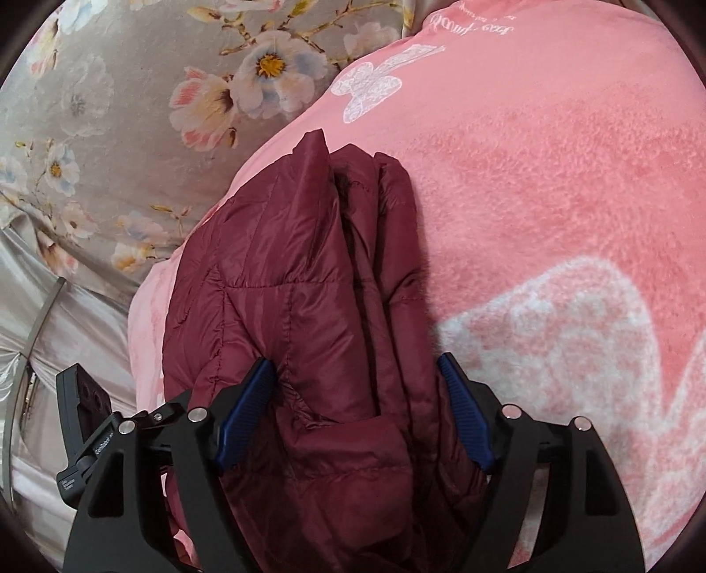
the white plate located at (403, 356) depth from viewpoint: Not found
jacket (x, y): (287, 287)
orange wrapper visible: False
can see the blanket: True
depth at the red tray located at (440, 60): Red tray not found
